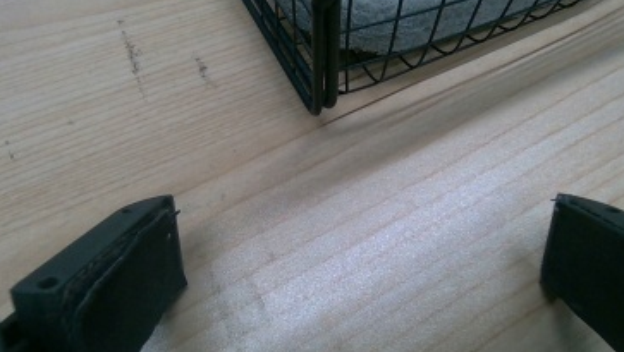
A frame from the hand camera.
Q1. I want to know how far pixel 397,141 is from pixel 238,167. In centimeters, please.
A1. around 5.0 cm

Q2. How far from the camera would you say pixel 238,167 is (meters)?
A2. around 0.112 m

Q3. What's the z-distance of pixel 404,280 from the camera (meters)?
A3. around 0.095 m

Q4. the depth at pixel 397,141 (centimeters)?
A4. around 11.5 cm

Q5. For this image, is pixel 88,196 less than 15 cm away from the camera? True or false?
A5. true

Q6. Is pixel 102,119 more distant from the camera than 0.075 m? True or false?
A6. true

